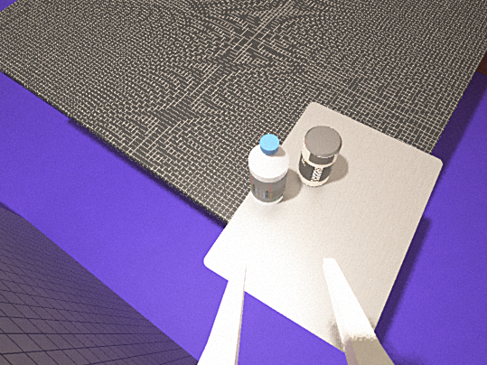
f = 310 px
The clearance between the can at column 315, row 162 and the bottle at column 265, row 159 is 3.5 centimeters.
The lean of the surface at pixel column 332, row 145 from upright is 89 degrees.
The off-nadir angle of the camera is 27 degrees.
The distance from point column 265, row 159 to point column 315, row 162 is 10.5 centimeters.
